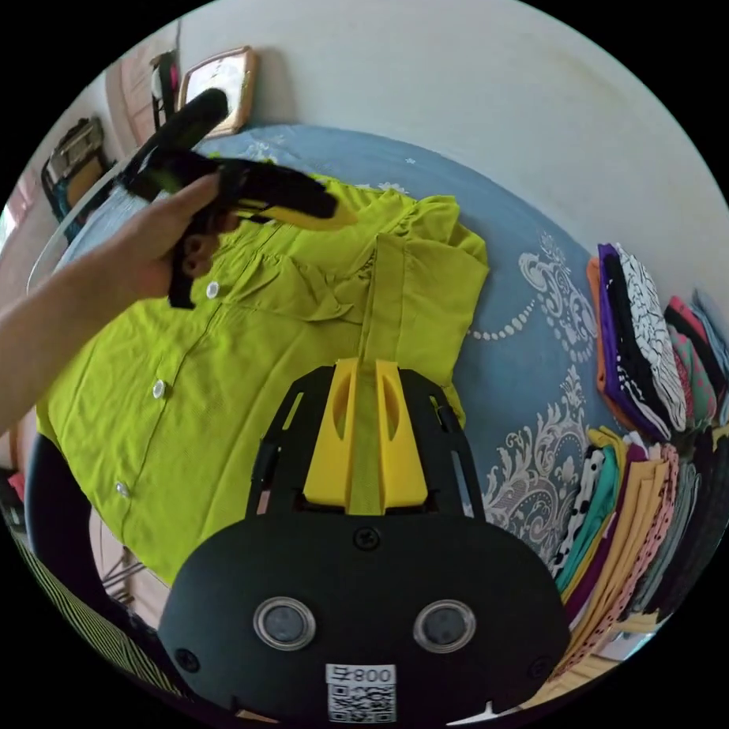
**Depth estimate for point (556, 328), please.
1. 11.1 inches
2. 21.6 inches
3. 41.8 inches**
1

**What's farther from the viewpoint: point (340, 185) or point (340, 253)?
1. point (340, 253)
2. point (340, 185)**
2

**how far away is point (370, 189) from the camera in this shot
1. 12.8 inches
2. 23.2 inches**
1

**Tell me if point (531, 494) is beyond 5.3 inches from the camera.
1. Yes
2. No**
1

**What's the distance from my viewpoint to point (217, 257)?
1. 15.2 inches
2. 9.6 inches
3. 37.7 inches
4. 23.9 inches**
2

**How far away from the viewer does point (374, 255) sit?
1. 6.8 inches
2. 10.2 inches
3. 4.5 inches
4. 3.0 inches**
2

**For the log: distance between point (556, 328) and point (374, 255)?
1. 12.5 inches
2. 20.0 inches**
1

